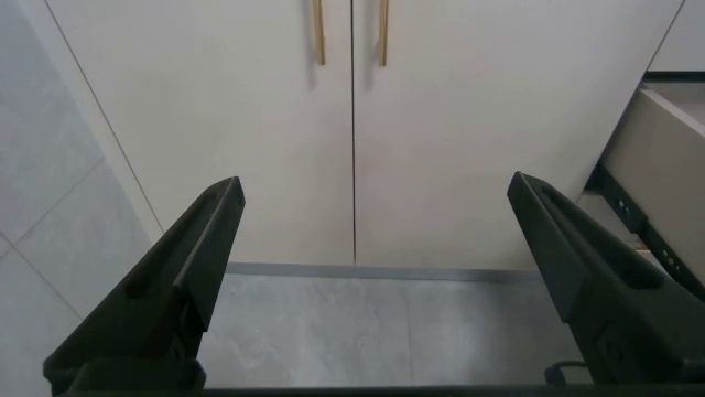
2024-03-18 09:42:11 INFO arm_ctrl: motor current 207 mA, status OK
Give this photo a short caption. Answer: Gripper facing a closed white cabinet
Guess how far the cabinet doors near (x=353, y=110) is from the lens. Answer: 54.7 centimetres
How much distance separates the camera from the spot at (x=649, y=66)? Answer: 47.7 centimetres
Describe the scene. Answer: Two dark gripper fingers reach in from the lower corners toward a pale cabinet with a pair of closed doors and slim gold-toned handles. The floor below is grey tile, and what looks like an open drawer with a dark metal rail is at the right edge.
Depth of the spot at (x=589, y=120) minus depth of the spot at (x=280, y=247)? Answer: -22.0 centimetres
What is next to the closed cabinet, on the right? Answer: An open drawer
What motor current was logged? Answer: The logged motor current was 207 mA.
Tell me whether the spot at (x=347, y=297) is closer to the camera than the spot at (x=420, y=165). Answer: no
